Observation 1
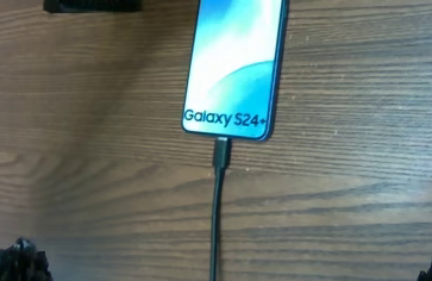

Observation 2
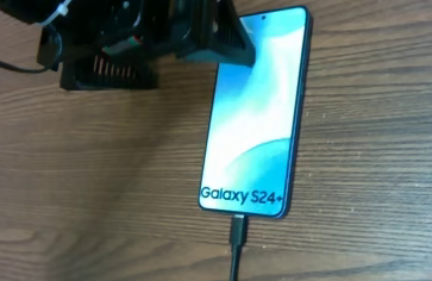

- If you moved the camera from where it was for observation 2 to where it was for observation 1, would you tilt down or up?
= down
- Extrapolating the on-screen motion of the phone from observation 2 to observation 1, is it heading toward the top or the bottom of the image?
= the top
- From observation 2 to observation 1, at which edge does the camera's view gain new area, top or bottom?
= bottom
